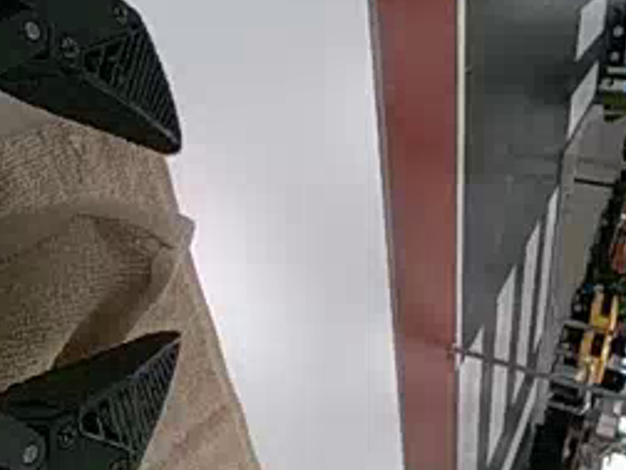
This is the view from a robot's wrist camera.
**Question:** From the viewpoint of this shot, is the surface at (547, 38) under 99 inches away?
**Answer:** no

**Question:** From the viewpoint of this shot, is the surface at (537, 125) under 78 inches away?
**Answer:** no

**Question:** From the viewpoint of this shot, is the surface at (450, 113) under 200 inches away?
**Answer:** yes

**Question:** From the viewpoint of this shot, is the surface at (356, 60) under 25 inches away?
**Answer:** yes

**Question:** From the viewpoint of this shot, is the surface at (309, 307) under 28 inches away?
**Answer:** yes

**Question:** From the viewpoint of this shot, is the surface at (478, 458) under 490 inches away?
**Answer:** yes

